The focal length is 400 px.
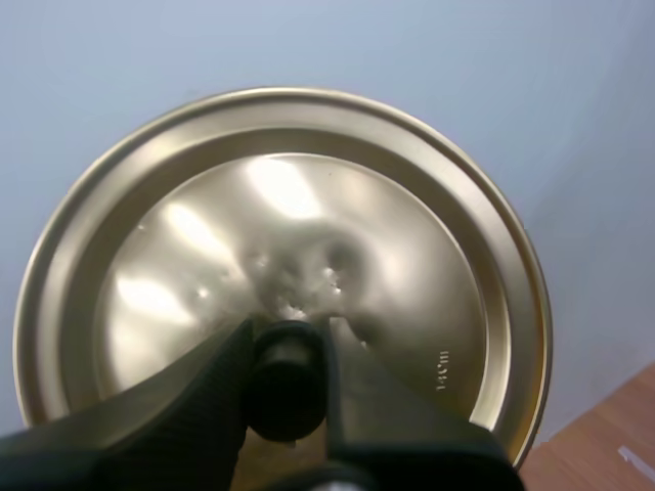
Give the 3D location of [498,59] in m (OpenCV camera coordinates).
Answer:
(0.141, -0.159, 0.340)

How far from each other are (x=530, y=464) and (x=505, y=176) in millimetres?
396

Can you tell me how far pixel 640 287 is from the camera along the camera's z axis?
1.642 feet

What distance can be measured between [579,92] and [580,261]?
0.186 meters

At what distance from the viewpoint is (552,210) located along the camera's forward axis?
0.411 meters

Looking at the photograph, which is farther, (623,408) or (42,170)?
(623,408)

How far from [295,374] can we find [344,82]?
249mm

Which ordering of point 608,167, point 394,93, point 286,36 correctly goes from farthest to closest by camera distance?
point 608,167 → point 394,93 → point 286,36

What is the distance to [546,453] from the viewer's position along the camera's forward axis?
525 mm

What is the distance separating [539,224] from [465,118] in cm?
15.0

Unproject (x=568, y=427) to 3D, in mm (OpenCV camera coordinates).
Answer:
(320, 251, 540)

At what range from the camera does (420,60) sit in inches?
12.51

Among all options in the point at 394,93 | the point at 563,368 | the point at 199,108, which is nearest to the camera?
the point at 199,108

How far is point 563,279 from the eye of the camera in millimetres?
450

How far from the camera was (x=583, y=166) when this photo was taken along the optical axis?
40.7 centimetres

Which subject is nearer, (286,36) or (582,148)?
(286,36)

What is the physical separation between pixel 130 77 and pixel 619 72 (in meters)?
0.435

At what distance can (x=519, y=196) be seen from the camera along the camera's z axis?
39.2 cm

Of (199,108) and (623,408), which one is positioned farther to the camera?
(623,408)

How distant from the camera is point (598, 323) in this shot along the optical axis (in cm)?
49.7

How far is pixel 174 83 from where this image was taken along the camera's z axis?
0.878 ft

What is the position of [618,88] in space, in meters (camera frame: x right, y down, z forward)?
(0.281, -0.155, 0.391)

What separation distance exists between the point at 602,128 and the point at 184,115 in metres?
0.418
